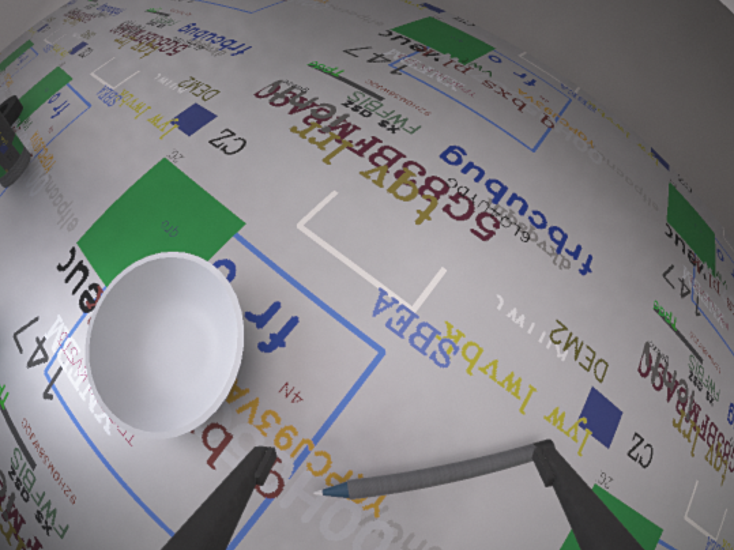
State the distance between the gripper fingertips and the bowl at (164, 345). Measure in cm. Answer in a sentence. From the fingertips, the distance to the bowl at (164, 345) comes to 13.5cm.
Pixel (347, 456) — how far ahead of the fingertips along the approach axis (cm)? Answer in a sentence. In the gripper's forward direction, the gap from the tips to pixel (347, 456) measures 4.4cm.
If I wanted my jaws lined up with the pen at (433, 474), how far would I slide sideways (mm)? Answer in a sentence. The left/right gap between the gripper fingers and the pen at (433, 474) measures 14mm to the right.
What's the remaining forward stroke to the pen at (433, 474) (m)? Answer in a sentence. Counting only the direction the gripper points, the pen at (433, 474) is ahead of the jaw tips by 0.038m.
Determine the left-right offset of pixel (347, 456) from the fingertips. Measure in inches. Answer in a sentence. Seen from the wrist camera, pixel (347, 456) is offset from the fingertips by 1.1in to the left.
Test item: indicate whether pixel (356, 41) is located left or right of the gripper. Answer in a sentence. From the hand's current position, pixel (356, 41) is to the left.
